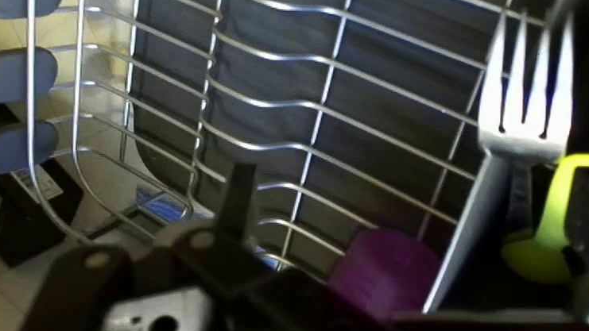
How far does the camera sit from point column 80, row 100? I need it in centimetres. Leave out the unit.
45.8
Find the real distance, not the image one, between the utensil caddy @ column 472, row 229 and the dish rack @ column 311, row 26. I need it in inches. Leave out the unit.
6.6
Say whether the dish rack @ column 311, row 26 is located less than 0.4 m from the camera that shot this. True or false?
True.
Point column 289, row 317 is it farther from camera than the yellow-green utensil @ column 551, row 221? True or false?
False.
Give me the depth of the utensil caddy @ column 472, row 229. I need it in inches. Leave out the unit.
9.3
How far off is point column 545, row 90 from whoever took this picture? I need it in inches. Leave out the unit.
7.2
